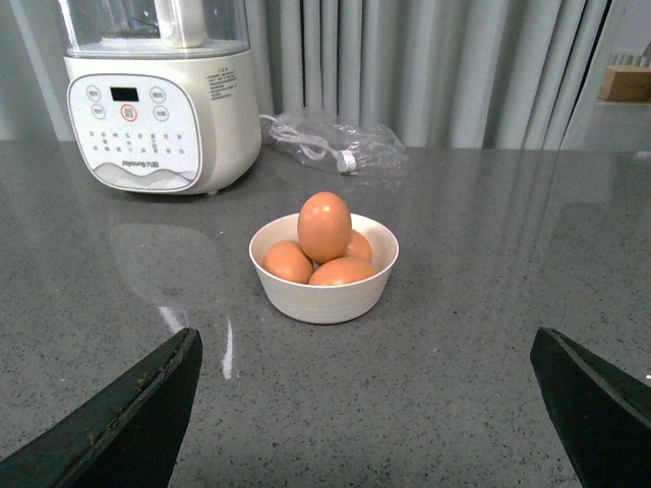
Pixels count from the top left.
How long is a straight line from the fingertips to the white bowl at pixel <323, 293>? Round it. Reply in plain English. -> The white bowl at pixel <323, 293> is located 7 inches from the end effector's fingertips.
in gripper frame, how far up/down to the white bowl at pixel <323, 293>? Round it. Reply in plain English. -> The up/down offset of the white bowl at pixel <323, 293> from the tool axis, in the gripper's own frame, is 4 inches down.
